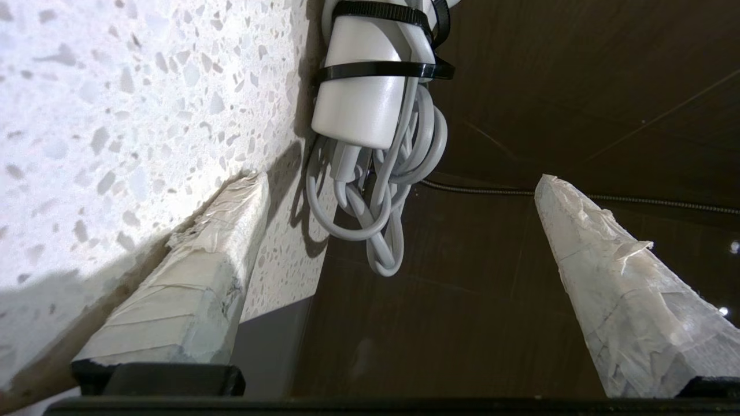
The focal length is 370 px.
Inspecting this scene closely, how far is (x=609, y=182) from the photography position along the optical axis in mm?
698

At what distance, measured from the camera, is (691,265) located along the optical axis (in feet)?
3.048

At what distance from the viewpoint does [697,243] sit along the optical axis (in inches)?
35.95
